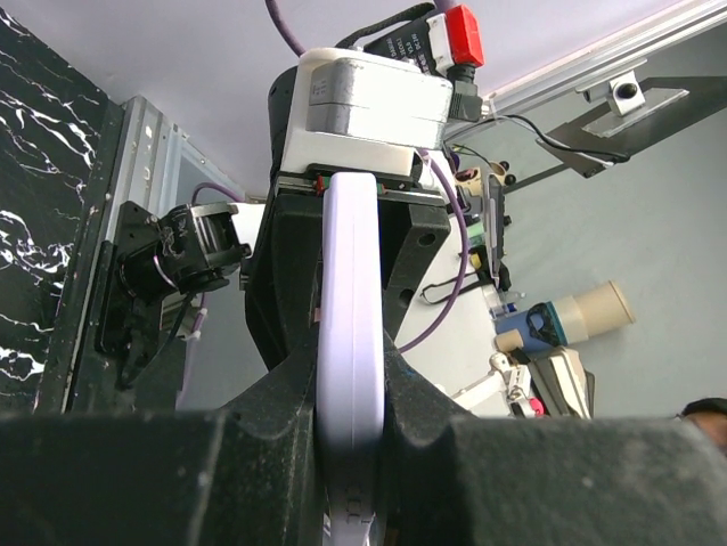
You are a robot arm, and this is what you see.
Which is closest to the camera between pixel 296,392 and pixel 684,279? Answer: Pixel 296,392.
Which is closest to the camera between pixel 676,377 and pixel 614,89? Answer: Pixel 614,89.
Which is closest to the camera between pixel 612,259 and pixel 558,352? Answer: Pixel 558,352.
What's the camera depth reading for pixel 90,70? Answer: 1.8 ft.
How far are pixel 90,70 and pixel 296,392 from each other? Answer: 2.1 ft.
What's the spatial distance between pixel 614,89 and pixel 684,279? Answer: 6.7 ft.
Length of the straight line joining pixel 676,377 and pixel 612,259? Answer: 2.3 ft.
